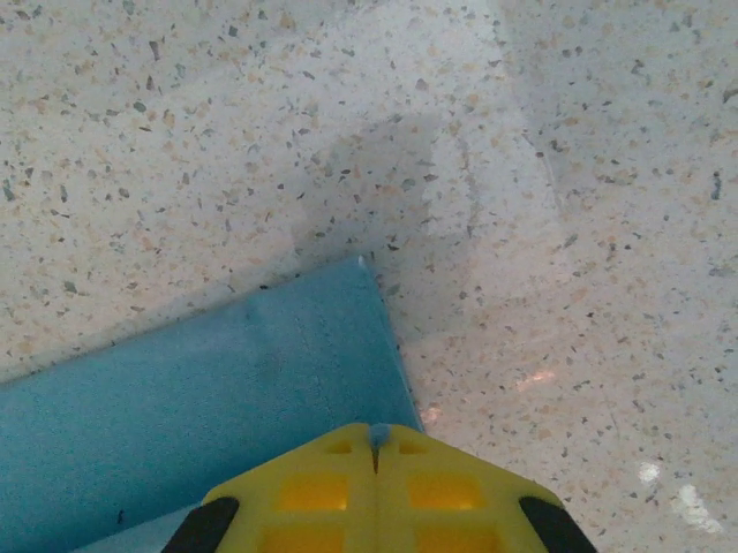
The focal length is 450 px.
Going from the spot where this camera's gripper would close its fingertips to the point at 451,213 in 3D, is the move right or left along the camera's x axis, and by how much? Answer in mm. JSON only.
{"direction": "right", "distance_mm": 22}

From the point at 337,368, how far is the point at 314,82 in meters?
0.08

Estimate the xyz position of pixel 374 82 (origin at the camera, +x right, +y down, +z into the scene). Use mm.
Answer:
(1, -53, 120)

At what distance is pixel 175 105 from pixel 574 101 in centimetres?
10.8

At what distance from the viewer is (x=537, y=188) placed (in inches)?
4.98

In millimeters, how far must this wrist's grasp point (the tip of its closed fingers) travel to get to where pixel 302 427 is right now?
55

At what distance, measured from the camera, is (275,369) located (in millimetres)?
138

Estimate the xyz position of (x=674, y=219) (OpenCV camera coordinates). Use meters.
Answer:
(0.087, -0.018, 0.128)

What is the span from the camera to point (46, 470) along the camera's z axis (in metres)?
0.15

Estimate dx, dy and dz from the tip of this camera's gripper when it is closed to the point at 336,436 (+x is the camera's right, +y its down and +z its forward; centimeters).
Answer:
(-0.8, -0.6, -1.0)

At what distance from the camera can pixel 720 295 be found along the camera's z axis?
0.437 ft

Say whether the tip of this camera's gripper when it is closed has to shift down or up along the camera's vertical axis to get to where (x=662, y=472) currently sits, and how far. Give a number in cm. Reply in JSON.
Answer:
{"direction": "down", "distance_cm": 2.9}

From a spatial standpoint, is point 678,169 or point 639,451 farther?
point 639,451

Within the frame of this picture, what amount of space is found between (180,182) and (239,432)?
0.258 feet

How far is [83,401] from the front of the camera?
142 mm

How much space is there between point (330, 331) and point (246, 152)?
0.06 meters

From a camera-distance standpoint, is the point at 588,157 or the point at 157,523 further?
the point at 157,523

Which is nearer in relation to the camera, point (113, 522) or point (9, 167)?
point (9, 167)

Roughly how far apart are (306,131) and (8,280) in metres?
0.10

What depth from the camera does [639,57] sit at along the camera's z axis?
0.12 m

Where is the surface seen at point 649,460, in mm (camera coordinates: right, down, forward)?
(92, 59, 148)

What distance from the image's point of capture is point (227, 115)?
12.3 centimetres

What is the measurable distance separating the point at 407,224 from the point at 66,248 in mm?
101

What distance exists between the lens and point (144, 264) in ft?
0.44

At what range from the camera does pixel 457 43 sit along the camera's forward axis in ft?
0.39
